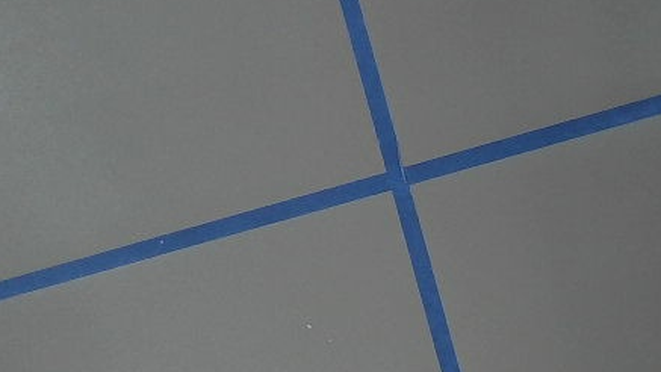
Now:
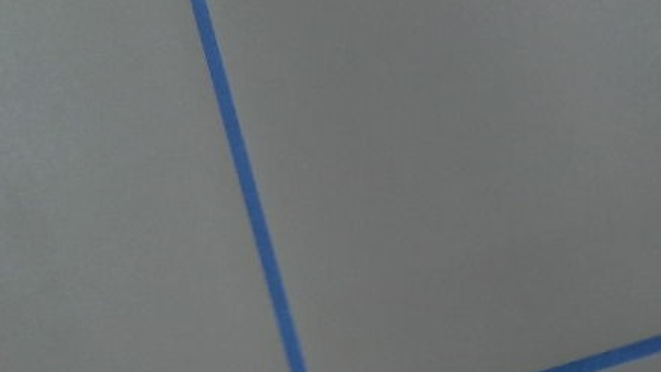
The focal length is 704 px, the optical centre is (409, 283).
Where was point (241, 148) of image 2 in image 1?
out of view
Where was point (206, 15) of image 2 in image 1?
out of view
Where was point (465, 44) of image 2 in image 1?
out of view
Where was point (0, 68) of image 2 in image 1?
out of view
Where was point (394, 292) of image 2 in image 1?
[488, 0]
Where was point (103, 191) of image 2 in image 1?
out of view
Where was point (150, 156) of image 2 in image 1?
out of view
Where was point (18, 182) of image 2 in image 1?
out of view
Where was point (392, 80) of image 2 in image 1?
out of view
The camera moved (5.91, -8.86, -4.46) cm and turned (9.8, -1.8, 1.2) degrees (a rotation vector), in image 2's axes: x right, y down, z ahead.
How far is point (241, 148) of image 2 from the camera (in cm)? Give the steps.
Match in image 1: out of view, so can't triangulate
Estimated depth ≈ 44.2 cm
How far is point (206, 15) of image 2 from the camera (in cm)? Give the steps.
Match in image 1: out of view, so can't triangulate
Estimated depth ≈ 45.5 cm
